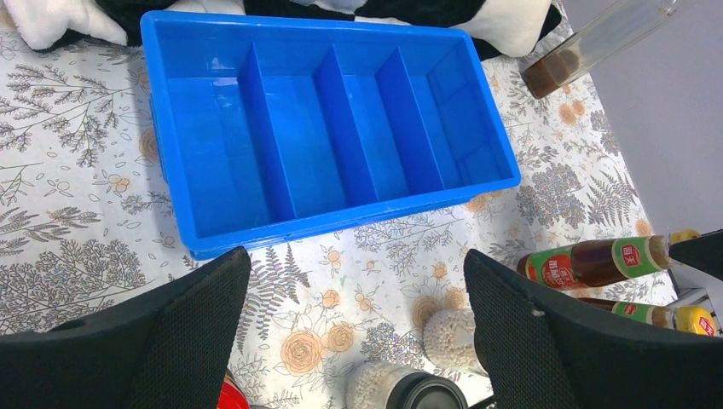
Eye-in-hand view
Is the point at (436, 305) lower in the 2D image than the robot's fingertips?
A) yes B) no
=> A
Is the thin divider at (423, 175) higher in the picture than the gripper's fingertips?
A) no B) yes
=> B
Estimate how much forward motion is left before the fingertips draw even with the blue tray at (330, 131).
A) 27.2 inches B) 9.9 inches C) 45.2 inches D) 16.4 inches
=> B
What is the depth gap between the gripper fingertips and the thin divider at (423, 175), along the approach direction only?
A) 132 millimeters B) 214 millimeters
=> B
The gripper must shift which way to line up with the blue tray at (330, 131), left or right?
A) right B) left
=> B
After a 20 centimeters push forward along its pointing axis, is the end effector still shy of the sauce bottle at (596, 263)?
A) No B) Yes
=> A
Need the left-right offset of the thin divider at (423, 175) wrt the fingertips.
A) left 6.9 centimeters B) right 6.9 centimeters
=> B
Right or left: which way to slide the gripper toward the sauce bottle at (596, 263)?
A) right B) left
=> A
